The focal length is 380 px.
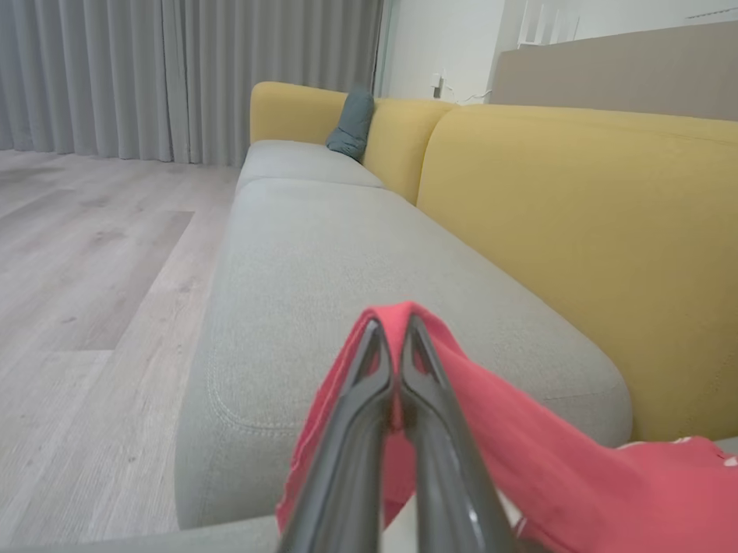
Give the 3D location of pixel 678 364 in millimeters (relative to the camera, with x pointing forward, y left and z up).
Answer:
(471, -414, -118)

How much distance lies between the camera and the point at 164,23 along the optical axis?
2861 mm

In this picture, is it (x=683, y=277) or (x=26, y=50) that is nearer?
(x=683, y=277)

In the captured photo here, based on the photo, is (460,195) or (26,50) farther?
(26,50)

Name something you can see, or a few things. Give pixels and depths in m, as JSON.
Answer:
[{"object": "teal pillow", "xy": [354, 121], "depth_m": 2.120}, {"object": "sofa", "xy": [330, 255], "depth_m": 0.671}, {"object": "yellow backrest", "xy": [636, 245], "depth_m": 0.539}]

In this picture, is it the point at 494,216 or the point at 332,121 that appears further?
the point at 332,121

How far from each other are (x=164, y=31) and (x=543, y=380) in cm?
354.3

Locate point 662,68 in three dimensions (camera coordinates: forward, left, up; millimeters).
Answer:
(834, -677, 484)

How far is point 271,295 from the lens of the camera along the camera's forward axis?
53.2 cm

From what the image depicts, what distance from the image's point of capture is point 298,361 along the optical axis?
407 mm

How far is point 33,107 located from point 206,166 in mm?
1213

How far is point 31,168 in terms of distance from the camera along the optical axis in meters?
2.483

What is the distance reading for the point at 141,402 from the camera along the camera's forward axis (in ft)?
2.628

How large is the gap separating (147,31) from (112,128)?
76.2 cm

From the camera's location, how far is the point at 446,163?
3.890ft

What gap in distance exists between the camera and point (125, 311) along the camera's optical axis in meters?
1.107

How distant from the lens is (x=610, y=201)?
1.937 feet

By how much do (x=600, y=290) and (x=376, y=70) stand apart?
3201mm
